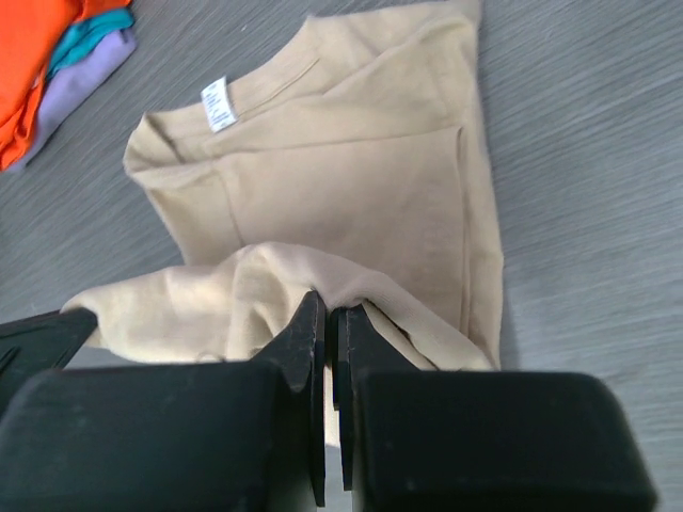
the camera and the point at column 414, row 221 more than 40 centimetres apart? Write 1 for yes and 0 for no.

0

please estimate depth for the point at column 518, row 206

About 22.5 centimetres

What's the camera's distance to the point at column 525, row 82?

About 21.3 centimetres

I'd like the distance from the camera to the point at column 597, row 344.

About 21.8 centimetres

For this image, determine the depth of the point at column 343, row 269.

About 14.5 centimetres

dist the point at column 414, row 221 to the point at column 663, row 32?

About 14.4 centimetres

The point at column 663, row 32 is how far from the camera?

About 18.4 centimetres

